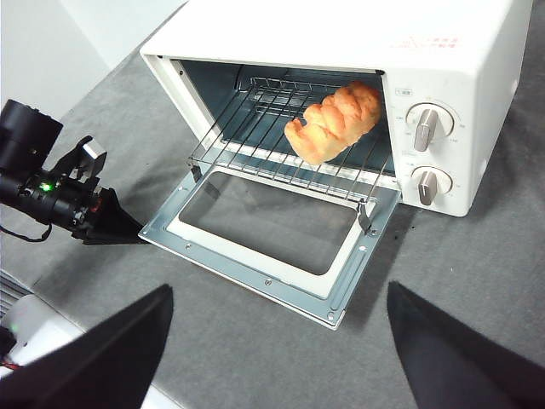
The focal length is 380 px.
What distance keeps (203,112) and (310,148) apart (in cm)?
18.3

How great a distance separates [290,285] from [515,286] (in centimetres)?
20.8

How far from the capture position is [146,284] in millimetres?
496

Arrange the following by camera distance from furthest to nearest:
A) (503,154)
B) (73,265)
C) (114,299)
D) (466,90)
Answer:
(73,265) > (114,299) > (503,154) > (466,90)

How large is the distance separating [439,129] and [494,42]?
69 mm

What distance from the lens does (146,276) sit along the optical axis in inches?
19.87

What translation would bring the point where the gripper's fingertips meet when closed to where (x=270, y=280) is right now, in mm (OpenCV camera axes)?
(-10, 50, 270)

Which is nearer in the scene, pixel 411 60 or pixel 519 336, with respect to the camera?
pixel 411 60

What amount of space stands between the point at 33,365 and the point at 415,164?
33.4cm

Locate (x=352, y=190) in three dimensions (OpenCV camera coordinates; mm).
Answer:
(86, -15, 447)

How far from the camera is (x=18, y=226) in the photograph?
658 millimetres

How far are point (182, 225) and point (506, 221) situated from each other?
0.37 meters

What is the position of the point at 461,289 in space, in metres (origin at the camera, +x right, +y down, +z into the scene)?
(0.174, 0.082, 0.368)

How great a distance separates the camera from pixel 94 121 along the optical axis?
2.601 ft

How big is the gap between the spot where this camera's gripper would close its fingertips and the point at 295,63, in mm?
255

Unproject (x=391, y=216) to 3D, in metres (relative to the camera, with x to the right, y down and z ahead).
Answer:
(0.118, 0.013, 0.406)

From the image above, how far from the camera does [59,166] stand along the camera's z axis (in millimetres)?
454

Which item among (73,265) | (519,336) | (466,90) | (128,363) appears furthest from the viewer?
(73,265)

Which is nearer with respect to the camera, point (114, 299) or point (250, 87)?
point (114, 299)

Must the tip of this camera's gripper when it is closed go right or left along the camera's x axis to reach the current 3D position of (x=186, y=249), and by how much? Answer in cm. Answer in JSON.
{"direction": "left", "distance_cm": 11.2}

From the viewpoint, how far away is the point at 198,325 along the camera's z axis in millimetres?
437

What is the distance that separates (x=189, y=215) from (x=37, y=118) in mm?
216

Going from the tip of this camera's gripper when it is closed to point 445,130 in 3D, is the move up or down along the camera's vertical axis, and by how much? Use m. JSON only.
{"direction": "up", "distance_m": 0.087}

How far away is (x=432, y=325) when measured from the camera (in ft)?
0.30

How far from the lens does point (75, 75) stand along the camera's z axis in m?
1.53

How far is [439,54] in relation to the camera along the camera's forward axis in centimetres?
27.0

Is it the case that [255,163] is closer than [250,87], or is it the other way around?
[255,163]
